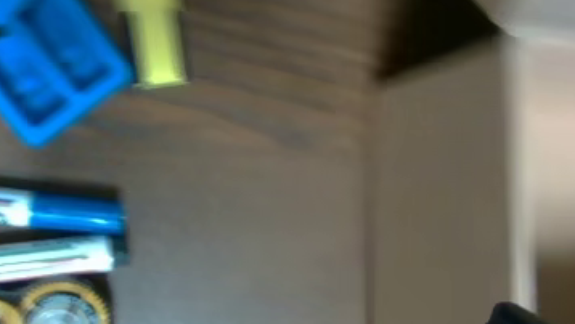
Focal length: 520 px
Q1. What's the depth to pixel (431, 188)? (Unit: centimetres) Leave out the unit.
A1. 22.9

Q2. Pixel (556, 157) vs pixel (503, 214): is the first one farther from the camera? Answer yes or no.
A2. Yes

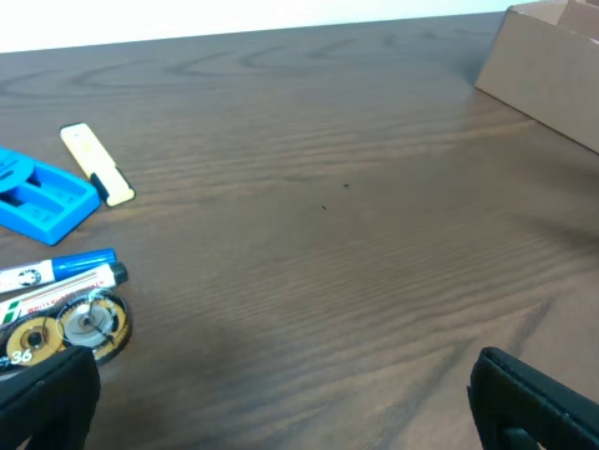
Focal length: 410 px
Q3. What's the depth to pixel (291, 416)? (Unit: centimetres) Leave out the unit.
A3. 22.0

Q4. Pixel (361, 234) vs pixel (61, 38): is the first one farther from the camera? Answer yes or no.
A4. No

